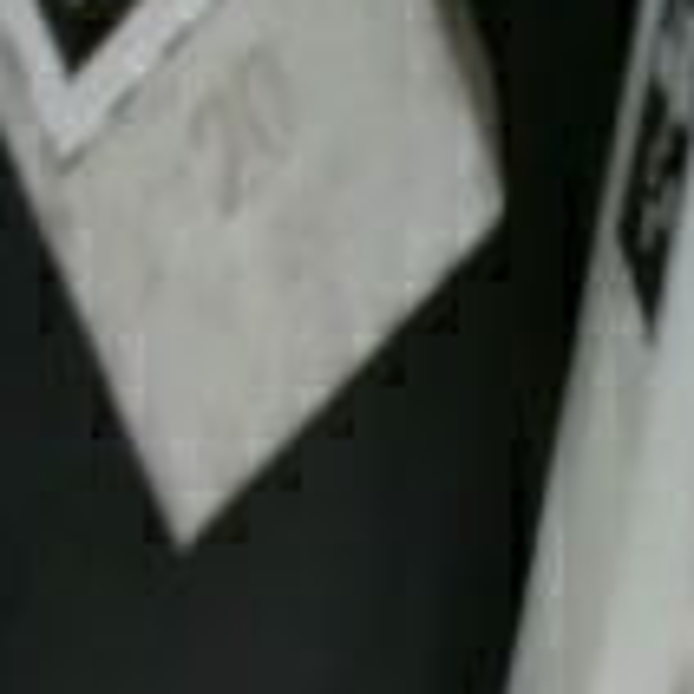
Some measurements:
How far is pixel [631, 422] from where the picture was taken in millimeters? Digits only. 83
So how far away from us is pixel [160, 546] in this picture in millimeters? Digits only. 117
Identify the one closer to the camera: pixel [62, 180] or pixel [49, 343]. pixel [62, 180]
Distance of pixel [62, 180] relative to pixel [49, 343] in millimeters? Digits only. 36
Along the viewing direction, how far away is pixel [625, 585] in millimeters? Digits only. 80
